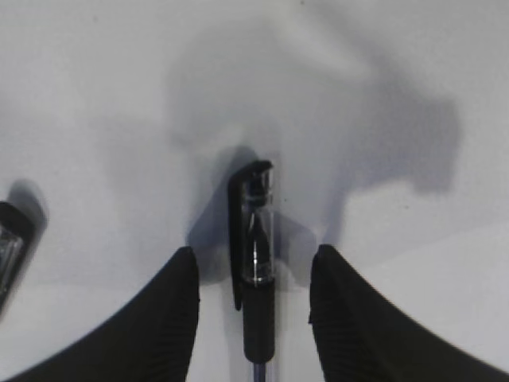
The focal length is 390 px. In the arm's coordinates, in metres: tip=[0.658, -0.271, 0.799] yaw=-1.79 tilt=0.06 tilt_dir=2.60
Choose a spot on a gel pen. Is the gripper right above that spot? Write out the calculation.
Gel pen: at (256, 263)
Where the gripper would land: (252, 257)
Gap right in the picture: about 0.002 m
Gap up in the picture: about 0.002 m
Picture right, in the arm's axes = (cos(yaw), sin(yaw)) = (cos(-1.79), sin(-1.79)) = (-0.217, -0.976)
Picture up, in the arm's axes = (-sin(yaw), cos(yaw)) = (0.976, -0.217)
Move = gap right * picture right + gap up * picture up = 0.002 * (-0.217, -0.976) + 0.002 * (0.976, -0.217) = (0.002, -0.002) m
Target = tip + move = (0.658, -0.271) + (0.002, -0.002) = (0.660, -0.273) m
Length of the move = sqrt(0.002^2 + (-0.002)^2) = 0.003 m
Lined up (within 0.02 m)? 0.003 < 0.02, so yes
